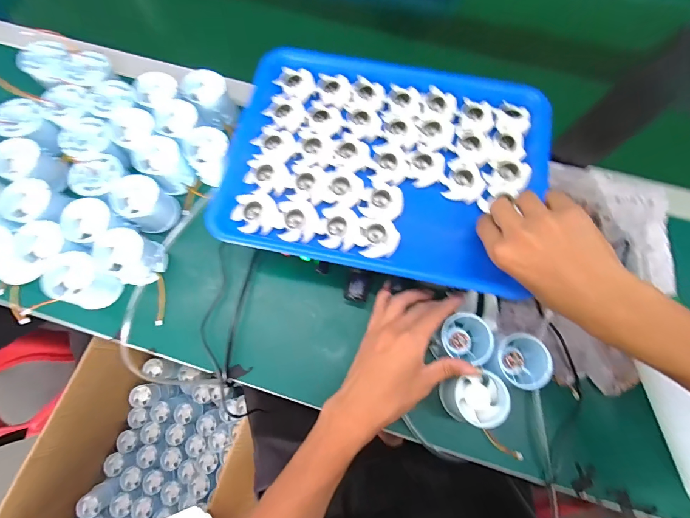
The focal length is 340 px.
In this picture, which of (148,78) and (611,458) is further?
(148,78)

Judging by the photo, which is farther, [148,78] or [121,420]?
[121,420]

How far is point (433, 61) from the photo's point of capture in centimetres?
67.1

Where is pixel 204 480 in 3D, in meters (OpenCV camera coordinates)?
(-0.329, 0.520, 0.799)

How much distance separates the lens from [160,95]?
0.453 m

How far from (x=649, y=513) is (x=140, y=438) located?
3.297 feet

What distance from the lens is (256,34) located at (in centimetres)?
82.0

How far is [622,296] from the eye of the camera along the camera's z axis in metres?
0.249

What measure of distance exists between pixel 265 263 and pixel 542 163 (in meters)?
0.328

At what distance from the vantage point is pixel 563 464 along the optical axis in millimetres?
352

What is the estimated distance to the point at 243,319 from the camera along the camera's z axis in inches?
15.60

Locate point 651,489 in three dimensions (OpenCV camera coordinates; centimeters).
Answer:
(31.5, 23.7, 34.9)

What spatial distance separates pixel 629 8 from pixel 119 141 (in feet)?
2.897

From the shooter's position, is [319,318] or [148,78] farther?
[148,78]

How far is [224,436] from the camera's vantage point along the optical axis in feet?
2.716

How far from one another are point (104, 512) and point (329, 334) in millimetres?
845

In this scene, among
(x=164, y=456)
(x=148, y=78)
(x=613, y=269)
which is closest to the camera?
(x=613, y=269)

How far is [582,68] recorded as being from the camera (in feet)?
1.595

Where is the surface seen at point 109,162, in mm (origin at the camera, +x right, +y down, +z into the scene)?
(-281, -115, 405)

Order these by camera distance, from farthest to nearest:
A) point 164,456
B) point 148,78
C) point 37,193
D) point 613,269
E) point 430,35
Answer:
1. point 164,456
2. point 430,35
3. point 148,78
4. point 37,193
5. point 613,269

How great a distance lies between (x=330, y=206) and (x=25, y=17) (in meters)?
0.876

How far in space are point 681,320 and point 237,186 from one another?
1.286 ft

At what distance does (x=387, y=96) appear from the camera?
1.308ft
